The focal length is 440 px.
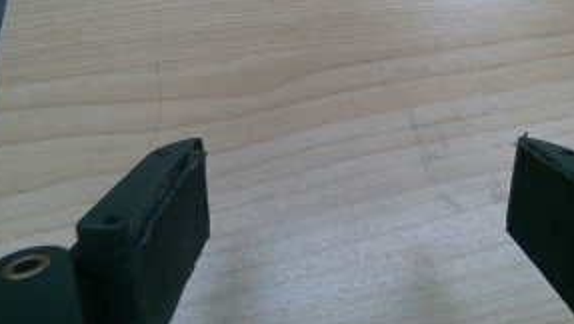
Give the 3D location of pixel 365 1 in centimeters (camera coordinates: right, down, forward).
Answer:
(3.2, -6.6, 17.3)

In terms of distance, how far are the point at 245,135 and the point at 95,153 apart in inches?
1.93

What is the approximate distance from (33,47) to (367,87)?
12.6cm

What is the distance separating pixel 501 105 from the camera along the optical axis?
0.492 feet

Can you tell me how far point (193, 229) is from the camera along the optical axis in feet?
0.292

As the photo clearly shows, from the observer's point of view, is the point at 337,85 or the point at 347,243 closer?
the point at 347,243

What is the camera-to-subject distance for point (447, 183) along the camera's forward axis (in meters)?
0.138

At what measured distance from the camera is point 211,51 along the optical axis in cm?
16.4

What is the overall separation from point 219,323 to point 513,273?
86mm

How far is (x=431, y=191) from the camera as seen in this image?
137 millimetres

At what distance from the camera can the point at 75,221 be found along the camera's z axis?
136mm

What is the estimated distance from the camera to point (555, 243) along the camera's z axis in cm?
8.2

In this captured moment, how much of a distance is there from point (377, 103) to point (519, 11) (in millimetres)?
77

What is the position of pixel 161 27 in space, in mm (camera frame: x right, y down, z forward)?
(-49, -53, 169)

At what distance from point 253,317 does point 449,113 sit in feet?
0.306

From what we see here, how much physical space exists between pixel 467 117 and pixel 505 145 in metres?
0.016

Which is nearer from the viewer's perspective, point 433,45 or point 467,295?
point 467,295

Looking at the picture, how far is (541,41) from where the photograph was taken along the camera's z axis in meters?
0.162

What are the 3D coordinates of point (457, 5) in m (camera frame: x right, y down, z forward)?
(0.070, -0.065, 0.171)

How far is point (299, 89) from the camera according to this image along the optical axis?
155 millimetres

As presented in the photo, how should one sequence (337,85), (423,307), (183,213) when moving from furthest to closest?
(337,85)
(423,307)
(183,213)

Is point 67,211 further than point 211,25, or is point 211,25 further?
point 211,25

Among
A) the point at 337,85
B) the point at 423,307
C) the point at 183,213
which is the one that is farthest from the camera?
the point at 337,85
